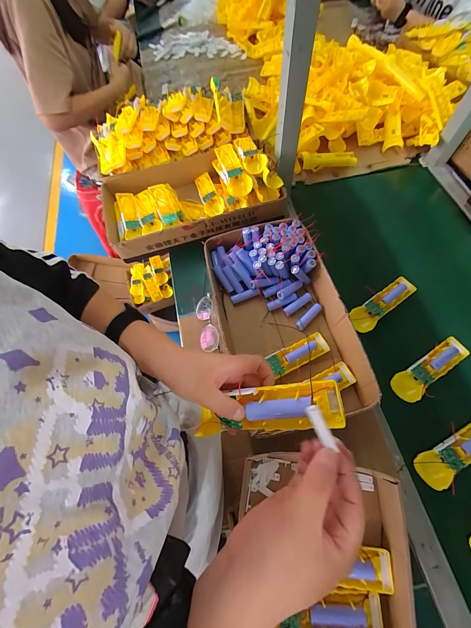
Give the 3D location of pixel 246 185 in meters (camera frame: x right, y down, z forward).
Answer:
(0.023, -0.281, 0.585)

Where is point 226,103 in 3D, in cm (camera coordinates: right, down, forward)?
(-2.3, -52.3, 66.4)

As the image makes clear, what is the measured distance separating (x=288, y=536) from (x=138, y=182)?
753 mm

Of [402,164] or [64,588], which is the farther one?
[402,164]

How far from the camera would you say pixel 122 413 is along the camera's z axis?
0.21 meters

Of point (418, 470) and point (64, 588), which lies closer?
point (64, 588)

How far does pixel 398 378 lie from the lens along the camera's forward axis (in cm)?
49.6

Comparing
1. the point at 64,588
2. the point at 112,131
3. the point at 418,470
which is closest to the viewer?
the point at 64,588

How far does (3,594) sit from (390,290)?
64.9 centimetres

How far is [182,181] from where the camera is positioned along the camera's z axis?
0.71 metres

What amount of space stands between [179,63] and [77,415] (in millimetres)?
1313

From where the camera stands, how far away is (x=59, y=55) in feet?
2.36

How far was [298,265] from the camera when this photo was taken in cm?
54.7

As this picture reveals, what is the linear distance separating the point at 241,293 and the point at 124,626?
0.49 m

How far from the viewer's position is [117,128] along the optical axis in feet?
2.09

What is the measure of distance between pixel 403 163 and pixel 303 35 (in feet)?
1.63

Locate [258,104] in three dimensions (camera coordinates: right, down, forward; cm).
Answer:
(7.3, -65.9, 84.1)

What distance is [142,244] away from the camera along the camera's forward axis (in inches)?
23.92

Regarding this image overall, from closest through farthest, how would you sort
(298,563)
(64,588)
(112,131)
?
(64,588) < (298,563) < (112,131)

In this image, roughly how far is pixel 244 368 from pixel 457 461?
412 mm

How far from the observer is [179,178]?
708 mm

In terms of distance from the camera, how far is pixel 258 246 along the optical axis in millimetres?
566
